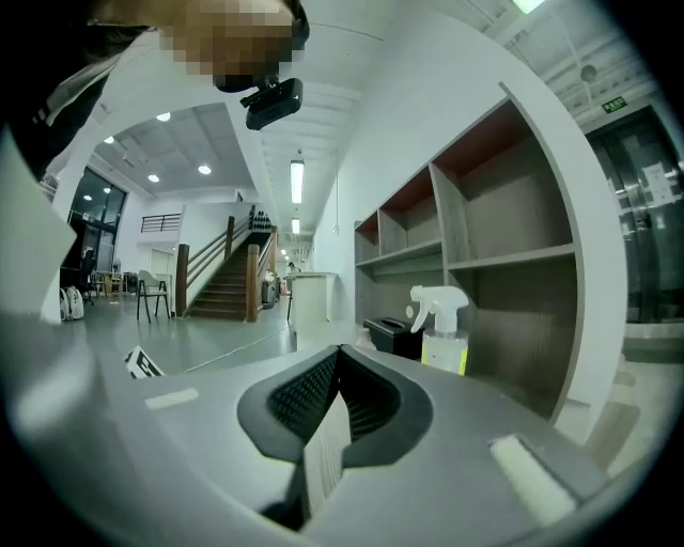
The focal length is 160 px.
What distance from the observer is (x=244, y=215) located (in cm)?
521.7

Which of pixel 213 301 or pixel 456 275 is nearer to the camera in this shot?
pixel 456 275

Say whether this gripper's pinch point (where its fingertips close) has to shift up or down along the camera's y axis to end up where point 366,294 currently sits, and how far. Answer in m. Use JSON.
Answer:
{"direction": "down", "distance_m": 0.085}

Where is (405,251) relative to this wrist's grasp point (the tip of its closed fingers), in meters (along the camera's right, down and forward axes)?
(0.200, -0.111, 0.370)

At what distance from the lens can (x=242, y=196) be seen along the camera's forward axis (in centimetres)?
591.8

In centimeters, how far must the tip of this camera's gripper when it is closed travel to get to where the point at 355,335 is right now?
65.0

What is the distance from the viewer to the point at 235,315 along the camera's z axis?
7.677 ft

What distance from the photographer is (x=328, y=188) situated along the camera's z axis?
8.645 feet

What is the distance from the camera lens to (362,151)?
44.41 inches

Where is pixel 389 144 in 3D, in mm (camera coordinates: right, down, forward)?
(262, -707, 755)

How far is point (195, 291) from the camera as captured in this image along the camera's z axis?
2537mm

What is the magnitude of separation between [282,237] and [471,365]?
517.7 centimetres

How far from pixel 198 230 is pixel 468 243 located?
13.499ft

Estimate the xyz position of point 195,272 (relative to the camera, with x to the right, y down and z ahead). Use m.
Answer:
(-2.955, 0.049, 2.567)

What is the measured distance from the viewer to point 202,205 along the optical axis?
271.1 cm

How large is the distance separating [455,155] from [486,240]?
23.1 centimetres

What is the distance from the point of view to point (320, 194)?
321.5 cm

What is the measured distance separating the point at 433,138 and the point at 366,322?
2.478ft

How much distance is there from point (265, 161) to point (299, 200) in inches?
35.36

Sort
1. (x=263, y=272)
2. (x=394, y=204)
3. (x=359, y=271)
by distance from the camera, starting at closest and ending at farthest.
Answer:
(x=394, y=204) → (x=359, y=271) → (x=263, y=272)

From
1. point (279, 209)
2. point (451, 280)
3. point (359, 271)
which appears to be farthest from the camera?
point (279, 209)

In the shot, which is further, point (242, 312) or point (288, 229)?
point (288, 229)

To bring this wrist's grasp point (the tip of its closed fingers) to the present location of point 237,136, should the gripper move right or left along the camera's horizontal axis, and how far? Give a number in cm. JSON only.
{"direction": "left", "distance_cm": 123.1}

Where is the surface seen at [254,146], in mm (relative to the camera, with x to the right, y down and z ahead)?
(-1135, -1597, 1630)

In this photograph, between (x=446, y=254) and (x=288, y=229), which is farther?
(x=288, y=229)

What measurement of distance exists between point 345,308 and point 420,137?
139.5 cm

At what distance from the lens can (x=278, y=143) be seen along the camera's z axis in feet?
5.971
